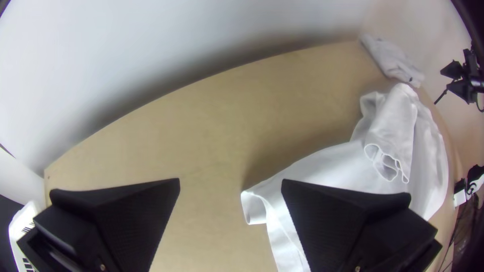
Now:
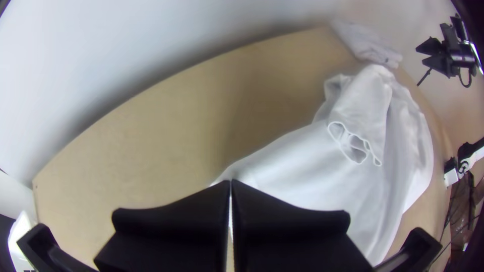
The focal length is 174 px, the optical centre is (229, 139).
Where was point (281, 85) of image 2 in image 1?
[319, 97]
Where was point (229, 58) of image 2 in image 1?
[267, 63]
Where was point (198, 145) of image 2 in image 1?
[235, 152]
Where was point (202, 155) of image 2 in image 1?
[239, 164]
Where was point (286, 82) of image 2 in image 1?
[323, 94]
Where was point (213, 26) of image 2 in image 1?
[246, 28]
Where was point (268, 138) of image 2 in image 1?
[308, 152]
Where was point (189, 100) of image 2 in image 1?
[226, 102]
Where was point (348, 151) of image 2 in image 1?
[381, 169]
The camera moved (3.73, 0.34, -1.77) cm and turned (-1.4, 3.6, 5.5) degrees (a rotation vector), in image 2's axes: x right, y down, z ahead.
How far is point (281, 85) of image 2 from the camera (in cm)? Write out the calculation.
Same point in image 1: (319, 97)
Lens distortion: too large to triangulate
Estimated depth ~ 28.9 cm
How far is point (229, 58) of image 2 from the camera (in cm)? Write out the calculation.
Same point in image 1: (267, 63)
Lens distortion: too large to triangulate
Estimated depth ~ 31.9 cm
